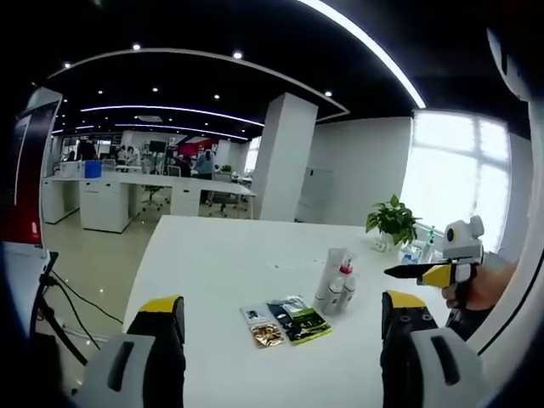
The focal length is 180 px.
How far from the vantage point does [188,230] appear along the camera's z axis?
2.514 ft

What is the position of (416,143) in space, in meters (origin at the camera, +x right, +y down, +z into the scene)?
(2.025, -1.064, 1.921)

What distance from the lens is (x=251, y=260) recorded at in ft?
2.115

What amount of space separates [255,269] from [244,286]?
11.0cm

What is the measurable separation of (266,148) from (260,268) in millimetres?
2623

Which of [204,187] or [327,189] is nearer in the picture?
[204,187]

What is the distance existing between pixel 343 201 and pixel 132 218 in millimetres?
3598

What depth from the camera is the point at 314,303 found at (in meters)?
0.450

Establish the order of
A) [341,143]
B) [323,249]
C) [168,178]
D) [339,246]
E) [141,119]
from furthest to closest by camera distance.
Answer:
[141,119] → [341,143] → [168,178] → [339,246] → [323,249]

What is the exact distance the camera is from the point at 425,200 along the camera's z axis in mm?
1846

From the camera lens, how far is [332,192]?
10.720 ft

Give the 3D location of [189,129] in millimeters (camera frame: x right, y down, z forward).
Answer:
(-3053, -2901, 5037)

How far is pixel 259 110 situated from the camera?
390.3cm

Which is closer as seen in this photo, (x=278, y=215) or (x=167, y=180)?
(x=167, y=180)

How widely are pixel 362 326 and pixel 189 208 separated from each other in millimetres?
2242

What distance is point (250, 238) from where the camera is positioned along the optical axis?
2.823 feet

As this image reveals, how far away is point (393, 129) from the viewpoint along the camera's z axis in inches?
87.17

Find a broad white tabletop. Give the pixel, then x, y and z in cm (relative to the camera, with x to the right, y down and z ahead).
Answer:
(221, 255), at (-21.7, 14.9, 63.1)
